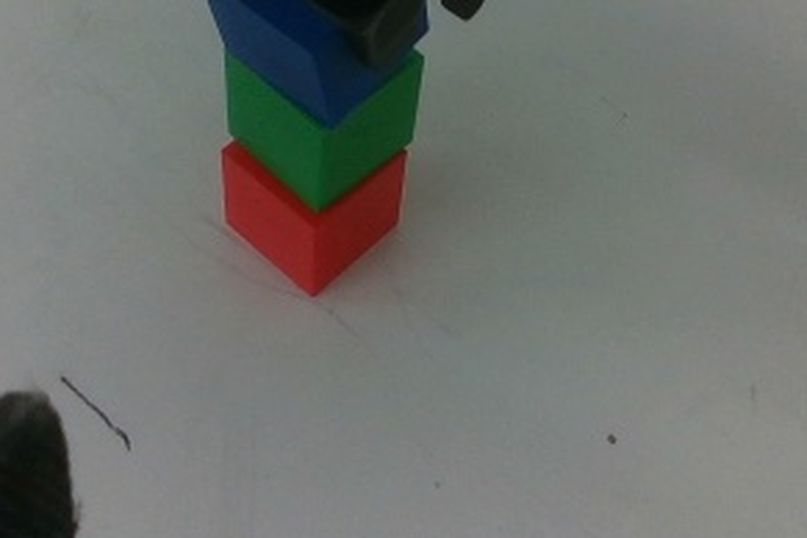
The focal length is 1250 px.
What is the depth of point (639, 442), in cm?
47.0
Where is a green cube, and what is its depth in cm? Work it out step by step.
Pixel: (317, 156)
Opposite edges: (235, 133), (412, 131)
Apparent span = √((412 − 235)² + (133 − 131)²) = 177 px
True span ≈ 6.4 cm
Distance = focal length × true span ÷ apparent span = 1250 × 6.4 ÷ 177 = 45.2 cm
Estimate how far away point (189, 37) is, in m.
0.559
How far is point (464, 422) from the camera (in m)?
0.469
